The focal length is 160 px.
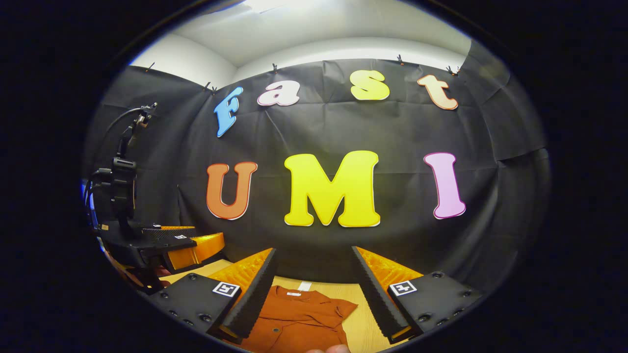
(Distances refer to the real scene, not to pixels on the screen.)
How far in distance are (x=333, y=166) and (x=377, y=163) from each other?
0.176 metres

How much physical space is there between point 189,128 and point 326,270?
1295 mm

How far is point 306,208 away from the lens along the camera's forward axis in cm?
59.3

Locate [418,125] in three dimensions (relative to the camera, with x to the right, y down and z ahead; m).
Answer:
(0.491, -0.296, 0.581)

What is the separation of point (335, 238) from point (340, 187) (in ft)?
0.732

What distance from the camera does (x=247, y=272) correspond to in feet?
0.300

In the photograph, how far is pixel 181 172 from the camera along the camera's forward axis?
0.775m

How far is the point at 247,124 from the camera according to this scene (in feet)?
2.441

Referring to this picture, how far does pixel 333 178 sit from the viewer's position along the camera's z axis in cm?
59.7

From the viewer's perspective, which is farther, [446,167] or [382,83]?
[382,83]

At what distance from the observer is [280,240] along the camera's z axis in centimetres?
59.1

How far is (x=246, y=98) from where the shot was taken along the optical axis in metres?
0.800

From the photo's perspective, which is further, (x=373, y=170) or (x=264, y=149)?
(x=264, y=149)

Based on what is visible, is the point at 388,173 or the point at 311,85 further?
the point at 311,85

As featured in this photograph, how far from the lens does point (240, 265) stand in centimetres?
10.0

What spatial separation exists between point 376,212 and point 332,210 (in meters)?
0.167

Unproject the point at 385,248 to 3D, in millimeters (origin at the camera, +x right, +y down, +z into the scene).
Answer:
(276, 301, 513)

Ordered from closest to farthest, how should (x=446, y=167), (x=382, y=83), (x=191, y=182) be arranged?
(x=446, y=167)
(x=382, y=83)
(x=191, y=182)

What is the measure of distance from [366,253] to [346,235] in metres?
0.453

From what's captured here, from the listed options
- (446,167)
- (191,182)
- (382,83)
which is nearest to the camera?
(446,167)

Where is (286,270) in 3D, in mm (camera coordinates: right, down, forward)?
(-134, 474, 612)

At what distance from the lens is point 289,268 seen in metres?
0.604

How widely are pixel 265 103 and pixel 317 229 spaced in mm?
775
